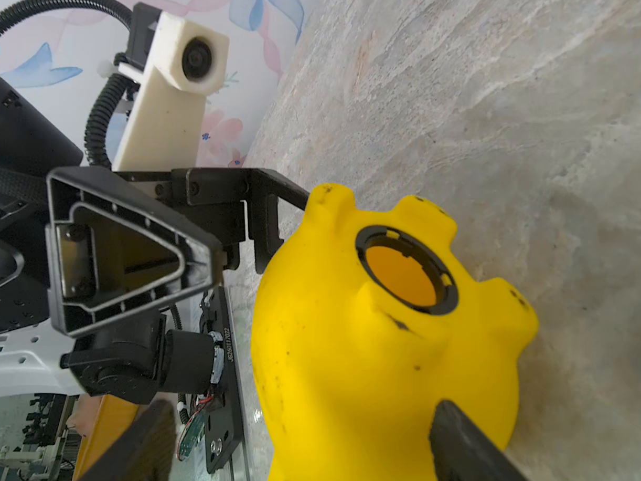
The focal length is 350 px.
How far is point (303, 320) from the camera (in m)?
0.11
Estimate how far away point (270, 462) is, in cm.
28.3
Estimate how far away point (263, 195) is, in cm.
22.8
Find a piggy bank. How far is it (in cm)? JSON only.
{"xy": [382, 333], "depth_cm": 10.4}
